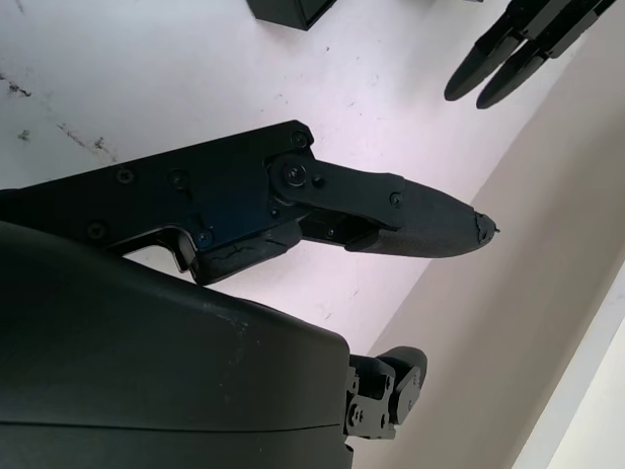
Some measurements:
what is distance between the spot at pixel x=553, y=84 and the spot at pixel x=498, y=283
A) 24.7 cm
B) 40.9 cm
B)
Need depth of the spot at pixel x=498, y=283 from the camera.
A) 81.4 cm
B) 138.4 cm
A)
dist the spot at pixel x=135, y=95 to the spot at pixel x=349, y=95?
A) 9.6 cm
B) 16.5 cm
B)
